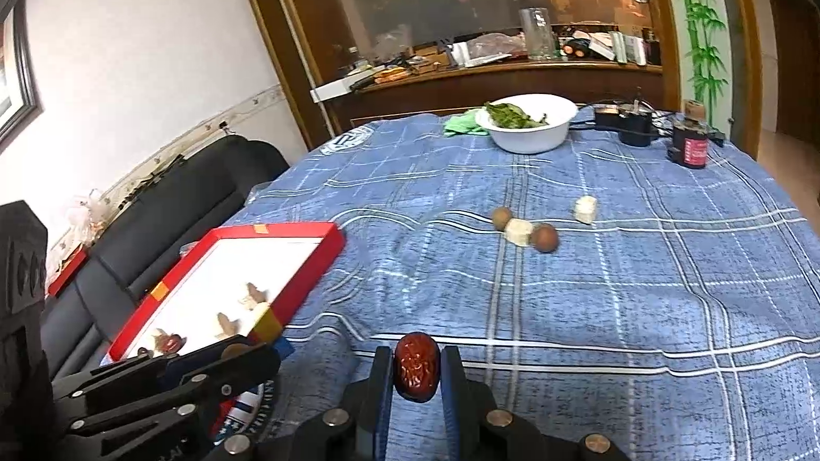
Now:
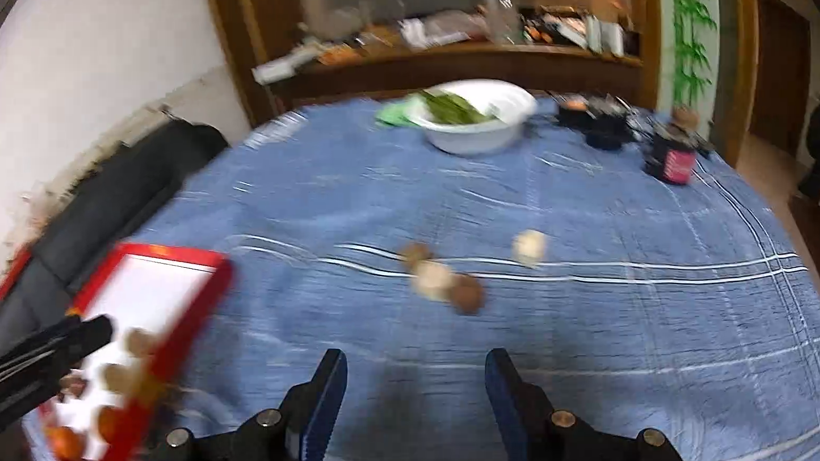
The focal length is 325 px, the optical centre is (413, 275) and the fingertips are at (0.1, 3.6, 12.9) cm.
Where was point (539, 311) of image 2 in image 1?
[597, 249]
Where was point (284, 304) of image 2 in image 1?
[405, 252]
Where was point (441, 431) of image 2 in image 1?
[538, 320]
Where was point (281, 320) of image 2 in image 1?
[405, 263]
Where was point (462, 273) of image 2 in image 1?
[540, 225]
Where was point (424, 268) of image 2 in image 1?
[512, 223]
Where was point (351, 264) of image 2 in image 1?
[454, 224]
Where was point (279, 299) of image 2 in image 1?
[400, 248]
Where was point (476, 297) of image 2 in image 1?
[552, 242]
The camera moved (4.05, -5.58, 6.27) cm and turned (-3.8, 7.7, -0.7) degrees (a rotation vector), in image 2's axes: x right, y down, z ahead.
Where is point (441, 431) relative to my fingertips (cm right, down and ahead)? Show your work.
Same point in image 1: (538, 320)
Lens distortion: too large to triangulate
Estimated depth ≈ 13.9 cm
Right of the camera ≈ 1.3 cm
Down from the camera ≈ 7.3 cm
From the fingertips = (right, down, depth) - fingertips = (1.3, 7.3, 13.9) - (0.1, 3.6, 12.9) = (1.2, 3.7, 1.0) cm
If I closed now, would that point be between the fingertips? no
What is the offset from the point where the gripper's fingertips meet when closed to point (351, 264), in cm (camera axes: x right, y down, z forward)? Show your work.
Same point in image 1: (454, 224)
Lens distortion: small
Corrected for the turn = (454, 224) rotated by (3.8, -7.7, 0.7) degrees = (411, 202)
Disparity in y = 202 - 264 = -62 px
Pixels from centre = 202 - 275 = -73 px
Depth = (focal length · move down - pixels from centre · move ahead) / disparity = (325 · (-5.58) - (-73) · 6.27) / (-62) = (-1813.5 - (-457.71)) / (-62) = -1355.79 / (-62) = 21.9 cm
Right of the camera = (x - centre x) · depth / focal length = (351 - 413) · 21.9 / 325 = -4.2 cm
Down from the camera = (y - centre y) · depth / focal length = (264 - 275) · 21.9 / 325 = -0.7 cm
From the fingertips = (right, down, depth) - fingertips = (-4.2, -0.7, 21.9) - (0.1, 3.6, 12.9) = (-4.3, -4.3, 9.0) cm
If I closed now, would that point be between the fingertips? no
